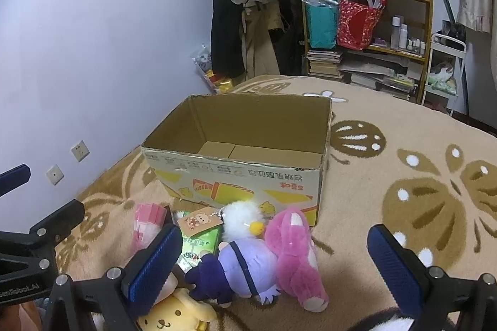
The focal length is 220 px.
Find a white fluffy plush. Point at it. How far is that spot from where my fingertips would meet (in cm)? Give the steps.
Where the fingertips would meet: pixel (277, 222), depth ≈ 12.9 cm
White fluffy plush: pixel (239, 214), depth ≈ 24.6 cm
Ahead = object depth - fingertip depth = 24.6 - 12.9 = 11.7 cm
Right of the fingertips ≈ -4.3 cm
Down from the fingertips ≈ 2.4 cm
Straight-line distance = sqrt(ahead^2 + right^2 + down^2) = sqrt(11.7^2 + (-4.3)^2 + 2.4^2) = 12.7 cm
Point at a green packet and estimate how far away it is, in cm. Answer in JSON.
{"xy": [207, 241], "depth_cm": 24.3}
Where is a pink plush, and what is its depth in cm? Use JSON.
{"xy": [286, 237], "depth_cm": 20.2}
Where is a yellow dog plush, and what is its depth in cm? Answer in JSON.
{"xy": [175, 324], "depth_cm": 15.7}
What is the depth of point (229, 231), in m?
0.24
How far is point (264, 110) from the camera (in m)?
0.34
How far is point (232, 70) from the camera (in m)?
1.16
